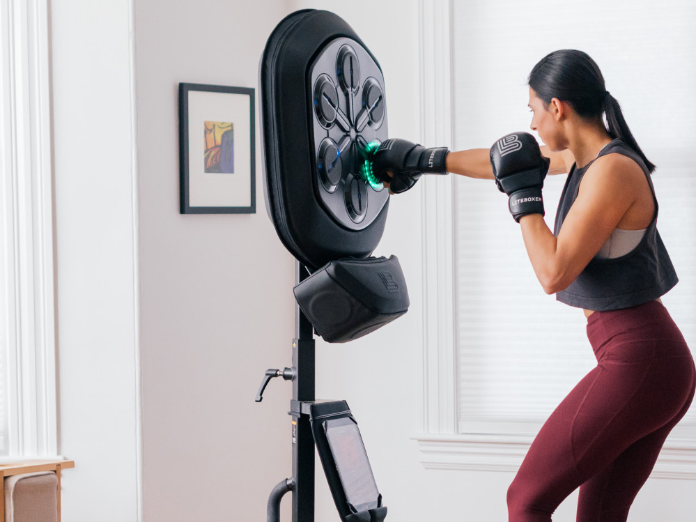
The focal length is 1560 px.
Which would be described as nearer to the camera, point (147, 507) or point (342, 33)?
point (342, 33)

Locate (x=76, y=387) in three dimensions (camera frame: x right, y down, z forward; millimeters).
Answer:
(-828, 389, 4865)

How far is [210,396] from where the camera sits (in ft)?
16.5

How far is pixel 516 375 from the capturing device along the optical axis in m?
5.03

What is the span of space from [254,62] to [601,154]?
1.84 meters

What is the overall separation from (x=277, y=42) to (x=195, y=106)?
1303mm

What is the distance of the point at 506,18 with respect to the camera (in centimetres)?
507

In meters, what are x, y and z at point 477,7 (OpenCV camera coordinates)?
(0.42, -0.82, 5.12)

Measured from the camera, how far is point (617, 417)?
12.2 feet

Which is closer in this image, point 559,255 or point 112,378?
point 559,255

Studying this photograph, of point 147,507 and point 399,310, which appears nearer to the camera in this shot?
point 399,310

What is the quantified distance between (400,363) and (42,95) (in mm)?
1417

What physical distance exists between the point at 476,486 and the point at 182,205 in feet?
4.25

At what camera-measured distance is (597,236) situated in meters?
3.65

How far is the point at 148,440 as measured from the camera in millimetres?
4824

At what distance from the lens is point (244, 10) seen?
5.25 m

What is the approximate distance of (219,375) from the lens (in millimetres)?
5052

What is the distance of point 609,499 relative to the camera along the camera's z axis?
12.8 feet

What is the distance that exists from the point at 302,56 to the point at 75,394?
1598 mm

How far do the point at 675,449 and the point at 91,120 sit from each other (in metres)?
2.04

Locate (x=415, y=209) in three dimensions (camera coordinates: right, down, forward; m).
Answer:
(0.22, -0.17, 5.19)
